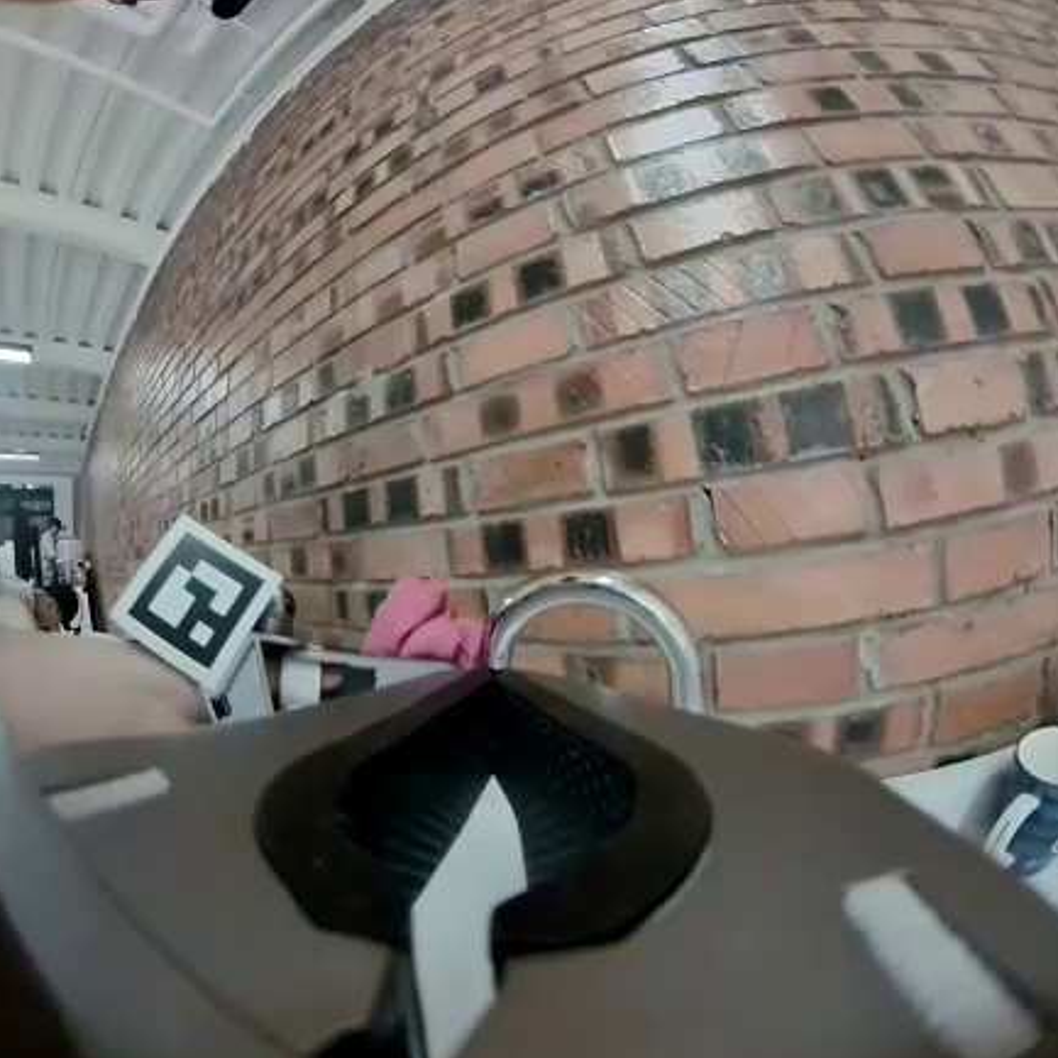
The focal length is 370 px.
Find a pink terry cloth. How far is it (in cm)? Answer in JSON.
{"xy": [416, 624], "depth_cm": 22.1}
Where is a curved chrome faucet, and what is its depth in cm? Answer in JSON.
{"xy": [616, 594], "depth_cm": 20.0}
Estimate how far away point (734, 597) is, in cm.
23.7
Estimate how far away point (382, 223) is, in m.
0.421
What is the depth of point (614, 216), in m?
0.277
